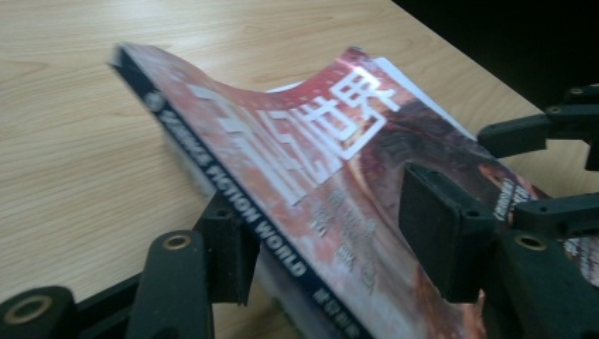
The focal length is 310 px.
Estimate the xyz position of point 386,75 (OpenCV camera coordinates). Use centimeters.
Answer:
(6.1, -6.5, 21.2)

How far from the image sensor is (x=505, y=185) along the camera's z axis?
0.184m

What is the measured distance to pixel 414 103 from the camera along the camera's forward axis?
0.204m

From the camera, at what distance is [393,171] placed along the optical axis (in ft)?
0.539

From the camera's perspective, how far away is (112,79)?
17.8 centimetres

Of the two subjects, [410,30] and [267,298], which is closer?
[267,298]

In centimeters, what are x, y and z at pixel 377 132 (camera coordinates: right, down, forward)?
(4.6, -2.2, 18.0)

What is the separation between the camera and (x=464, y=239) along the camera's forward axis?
70mm

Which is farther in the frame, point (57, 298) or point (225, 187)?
point (225, 187)

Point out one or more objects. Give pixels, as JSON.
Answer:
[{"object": "cover", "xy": [311, 161]}]

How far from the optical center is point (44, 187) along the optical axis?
0.130m

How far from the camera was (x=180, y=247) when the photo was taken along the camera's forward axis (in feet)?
0.218

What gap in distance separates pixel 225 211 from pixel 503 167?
0.189m

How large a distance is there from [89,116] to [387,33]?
29.6 cm

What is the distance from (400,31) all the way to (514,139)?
0.682ft

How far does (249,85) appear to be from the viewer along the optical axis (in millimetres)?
211

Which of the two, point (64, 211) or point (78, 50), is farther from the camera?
point (78, 50)

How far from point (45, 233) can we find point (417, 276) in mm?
151
